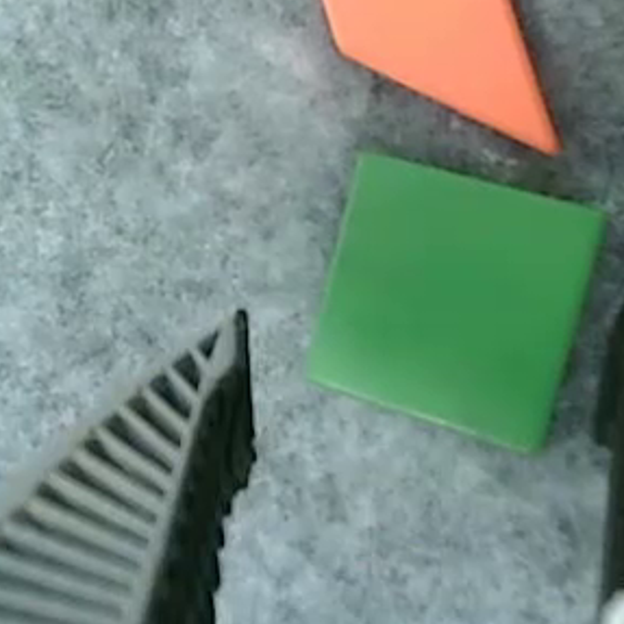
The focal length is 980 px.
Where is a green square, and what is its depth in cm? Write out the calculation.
Location: (457, 275)
Endpoints: (330, 272), (573, 332)
Span in the image = sqrt((573 - 330)**2 + (332 - 272)**2) = 250 px
True span ~ 3.5 cm
Distance = focal length * true span / span in the image = 980 * 3.5 / 250 = 13.7 cm
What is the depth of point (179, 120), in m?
0.158
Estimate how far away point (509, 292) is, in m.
0.136
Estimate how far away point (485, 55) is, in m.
0.137
